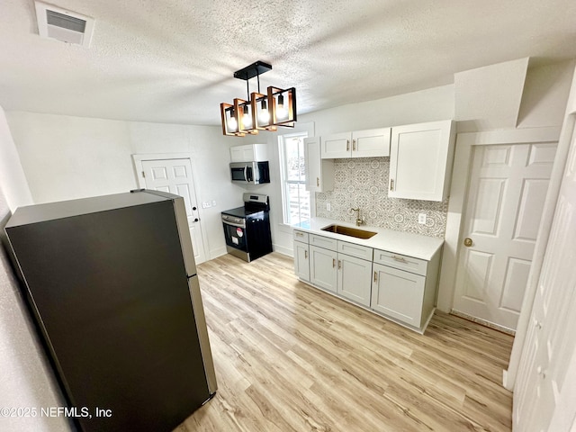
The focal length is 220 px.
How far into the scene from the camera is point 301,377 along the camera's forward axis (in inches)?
76.9

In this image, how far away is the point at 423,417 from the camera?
161 centimetres

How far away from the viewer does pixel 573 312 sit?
82 cm

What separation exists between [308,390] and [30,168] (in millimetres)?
3888

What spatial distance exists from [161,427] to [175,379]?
0.33m

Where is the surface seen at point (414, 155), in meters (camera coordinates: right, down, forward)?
(1.33, -0.64, 2.31)

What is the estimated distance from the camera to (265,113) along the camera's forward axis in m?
1.63

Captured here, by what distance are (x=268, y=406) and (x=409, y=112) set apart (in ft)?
10.5

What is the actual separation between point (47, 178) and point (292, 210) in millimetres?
3432

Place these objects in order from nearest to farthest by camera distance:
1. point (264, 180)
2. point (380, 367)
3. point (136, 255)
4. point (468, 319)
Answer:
point (136, 255)
point (380, 367)
point (468, 319)
point (264, 180)

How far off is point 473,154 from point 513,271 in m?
1.24

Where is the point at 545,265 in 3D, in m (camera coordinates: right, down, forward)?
(1.63, 0.31, 1.39)

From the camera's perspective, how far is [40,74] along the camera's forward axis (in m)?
1.52

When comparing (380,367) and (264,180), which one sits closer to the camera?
(380,367)

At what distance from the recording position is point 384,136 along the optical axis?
2.48 meters

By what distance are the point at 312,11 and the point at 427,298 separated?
267 centimetres

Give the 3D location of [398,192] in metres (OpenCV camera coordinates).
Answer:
(1.25, -0.27, 2.50)

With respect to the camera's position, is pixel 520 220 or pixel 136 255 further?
pixel 520 220

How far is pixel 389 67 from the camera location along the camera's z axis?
5.71 ft

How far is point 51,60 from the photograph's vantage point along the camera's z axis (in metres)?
1.34

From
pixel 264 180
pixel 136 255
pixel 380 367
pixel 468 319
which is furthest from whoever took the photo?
pixel 264 180

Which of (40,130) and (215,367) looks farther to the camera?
(40,130)

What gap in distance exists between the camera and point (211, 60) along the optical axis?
4.93 ft
